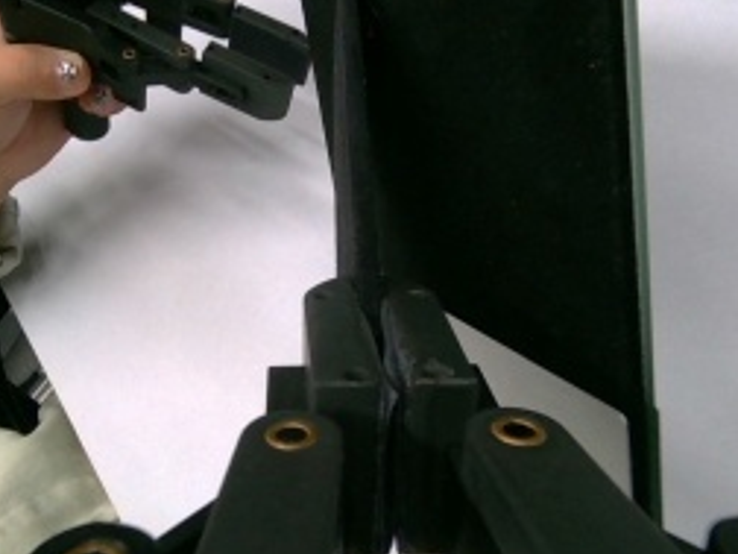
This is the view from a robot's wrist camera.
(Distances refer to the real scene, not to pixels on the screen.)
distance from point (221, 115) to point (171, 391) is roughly 17.2 cm
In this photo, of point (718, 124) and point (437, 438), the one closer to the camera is point (437, 438).
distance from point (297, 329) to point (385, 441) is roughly 19.1 cm
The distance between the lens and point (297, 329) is 26.9 cm.
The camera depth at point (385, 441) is 8.1 cm.
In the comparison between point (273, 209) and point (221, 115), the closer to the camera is point (273, 209).
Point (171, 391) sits 28.7 cm from the camera.
